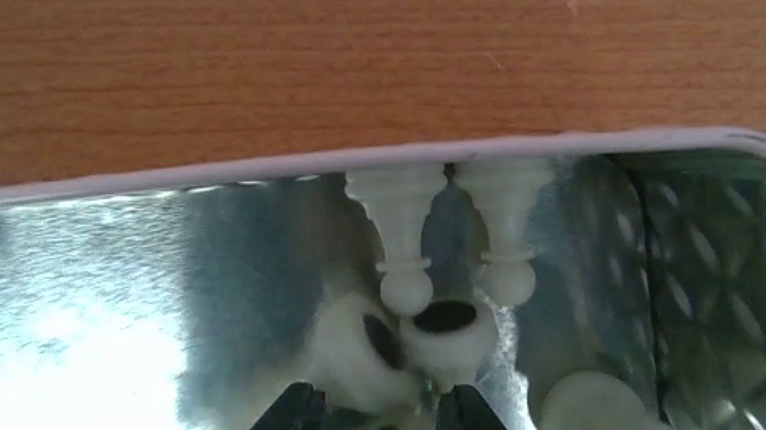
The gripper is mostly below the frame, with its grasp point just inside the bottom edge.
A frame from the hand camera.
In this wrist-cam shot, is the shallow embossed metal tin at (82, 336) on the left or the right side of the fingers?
It's left for the shallow embossed metal tin at (82, 336).
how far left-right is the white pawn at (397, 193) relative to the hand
0.001 metres to the right, roughly.
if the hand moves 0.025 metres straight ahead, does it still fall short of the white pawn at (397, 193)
no
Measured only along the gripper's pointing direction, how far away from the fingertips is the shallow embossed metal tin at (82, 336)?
Approximately 0.013 metres.
